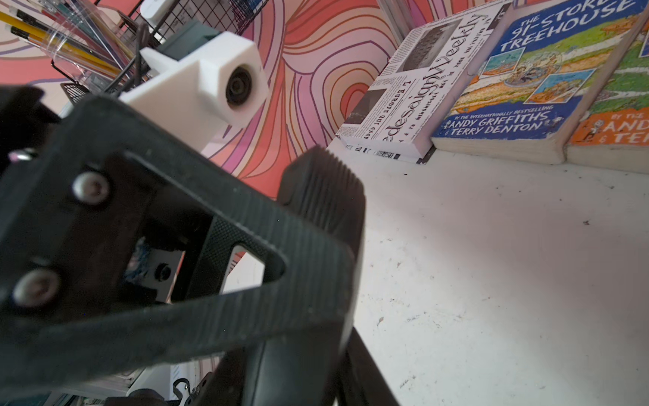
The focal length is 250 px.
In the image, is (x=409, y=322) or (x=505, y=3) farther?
(x=505, y=3)

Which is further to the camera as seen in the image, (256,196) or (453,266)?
(453,266)

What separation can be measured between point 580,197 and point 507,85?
0.479 feet

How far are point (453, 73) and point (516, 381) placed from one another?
335 millimetres

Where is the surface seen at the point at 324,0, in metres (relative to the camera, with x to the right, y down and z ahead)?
(-0.002, -0.396, 0.519)

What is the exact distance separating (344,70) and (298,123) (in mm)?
159

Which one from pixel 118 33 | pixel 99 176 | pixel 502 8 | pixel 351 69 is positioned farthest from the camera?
pixel 351 69

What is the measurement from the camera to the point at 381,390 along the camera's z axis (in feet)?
0.217

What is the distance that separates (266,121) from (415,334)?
0.458 meters

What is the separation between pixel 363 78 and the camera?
61.5 centimetres

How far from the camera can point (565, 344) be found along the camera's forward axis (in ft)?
0.647

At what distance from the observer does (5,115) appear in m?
0.057

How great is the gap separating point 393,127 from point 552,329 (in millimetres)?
273

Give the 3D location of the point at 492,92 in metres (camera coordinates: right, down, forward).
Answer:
(0.203, -0.126, 0.325)

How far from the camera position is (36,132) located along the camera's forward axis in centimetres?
6.4

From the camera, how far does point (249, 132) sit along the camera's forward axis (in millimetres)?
530

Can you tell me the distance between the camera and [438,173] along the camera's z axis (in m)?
0.344

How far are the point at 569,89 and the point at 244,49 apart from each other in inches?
12.07

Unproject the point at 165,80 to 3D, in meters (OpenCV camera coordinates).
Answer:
(-0.069, -0.049, 0.101)

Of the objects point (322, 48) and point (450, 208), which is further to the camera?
point (322, 48)

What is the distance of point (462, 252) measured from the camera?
0.894ft

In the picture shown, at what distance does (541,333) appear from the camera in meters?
0.207

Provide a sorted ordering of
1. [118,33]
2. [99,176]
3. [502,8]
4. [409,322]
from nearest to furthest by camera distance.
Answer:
[99,176] < [409,322] < [118,33] < [502,8]
